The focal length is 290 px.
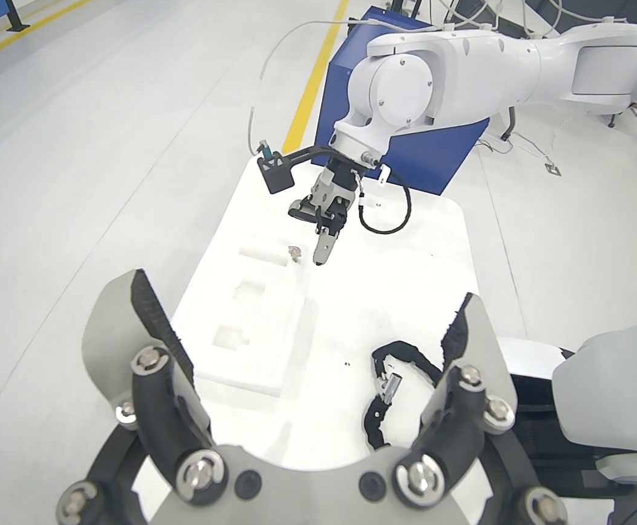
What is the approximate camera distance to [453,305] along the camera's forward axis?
0.62 meters

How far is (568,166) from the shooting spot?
2467 millimetres

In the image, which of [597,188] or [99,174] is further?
[597,188]

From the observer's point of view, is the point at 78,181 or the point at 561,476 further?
the point at 78,181

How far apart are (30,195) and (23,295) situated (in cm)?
57.6

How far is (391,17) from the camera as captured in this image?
109.4 centimetres

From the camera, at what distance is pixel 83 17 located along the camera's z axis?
2.48m

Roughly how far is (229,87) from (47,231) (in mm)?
1546

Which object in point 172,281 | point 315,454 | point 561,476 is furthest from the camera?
point 172,281

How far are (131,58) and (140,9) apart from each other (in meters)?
1.10

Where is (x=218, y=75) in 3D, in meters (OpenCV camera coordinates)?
(-0.749, -1.400, 2.199)

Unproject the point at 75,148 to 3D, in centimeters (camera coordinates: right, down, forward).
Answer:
(-133.8, -63.3, 154.9)

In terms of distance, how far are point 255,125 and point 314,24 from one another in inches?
80.59

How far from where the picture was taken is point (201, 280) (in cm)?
51.2

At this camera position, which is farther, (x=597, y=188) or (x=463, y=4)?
(x=463, y=4)

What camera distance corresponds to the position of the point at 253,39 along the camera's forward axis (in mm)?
2659

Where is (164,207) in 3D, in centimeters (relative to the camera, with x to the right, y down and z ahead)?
(-76.1, -27.1, 142.3)

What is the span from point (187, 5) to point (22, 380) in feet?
11.98

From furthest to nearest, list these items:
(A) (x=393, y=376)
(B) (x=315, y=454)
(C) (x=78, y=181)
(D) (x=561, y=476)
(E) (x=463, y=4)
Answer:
(E) (x=463, y=4)
(C) (x=78, y=181)
(D) (x=561, y=476)
(A) (x=393, y=376)
(B) (x=315, y=454)

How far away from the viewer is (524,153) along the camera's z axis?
2.43 metres

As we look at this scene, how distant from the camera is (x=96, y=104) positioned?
1.79 metres

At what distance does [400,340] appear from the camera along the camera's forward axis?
52.7cm

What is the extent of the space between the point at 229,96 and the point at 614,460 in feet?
8.16
